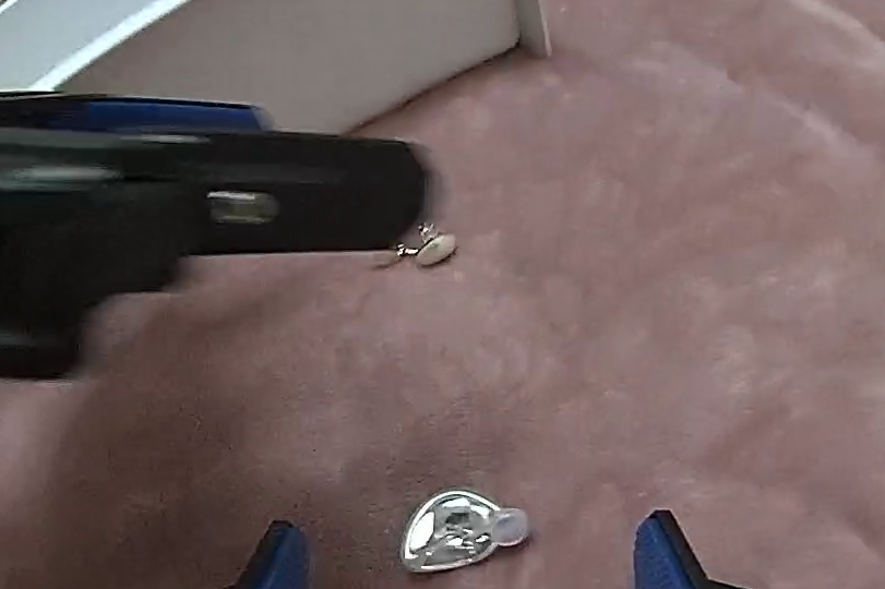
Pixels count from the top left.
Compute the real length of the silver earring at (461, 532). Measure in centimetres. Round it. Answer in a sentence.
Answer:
It's about 3 cm long.
